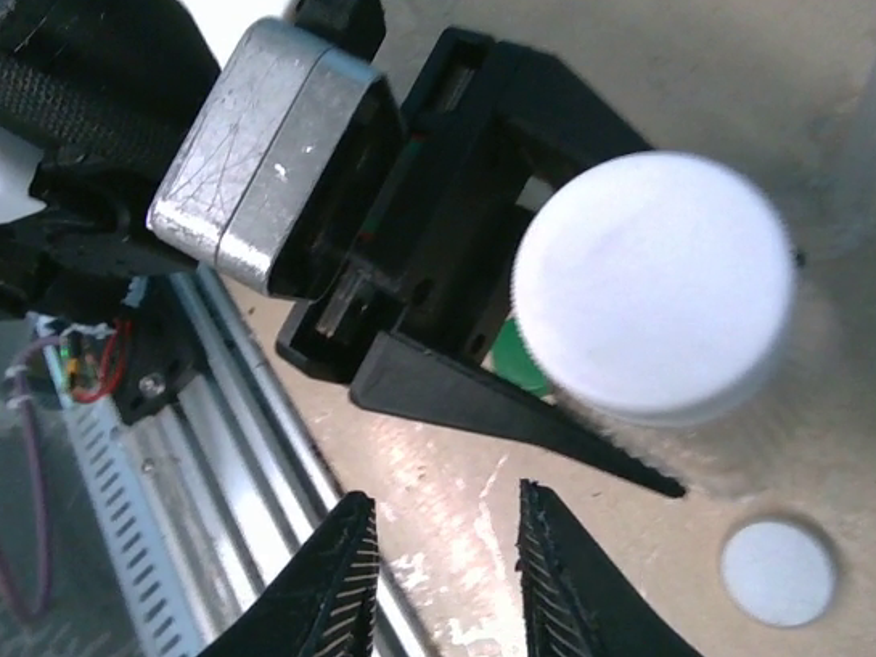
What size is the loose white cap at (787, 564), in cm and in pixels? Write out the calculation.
Actual size ≈ 3.9 cm
Edge pixels: (742, 610), (816, 536)
Apparent size = √((816 − 742)² + (610 − 536)²) = 105 px
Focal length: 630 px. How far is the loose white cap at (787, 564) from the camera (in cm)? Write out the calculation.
Depth = focal length × actual size / apparent size = 630 × 3.9 / 105 = 23.4 cm
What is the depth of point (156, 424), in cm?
39.4
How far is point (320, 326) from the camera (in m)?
0.167
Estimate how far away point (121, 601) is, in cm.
37.0
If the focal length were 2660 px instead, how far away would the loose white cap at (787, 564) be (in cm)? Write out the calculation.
Depth = focal length × actual size / apparent size = 2660 × 3.9 / 105 = 98.8 cm
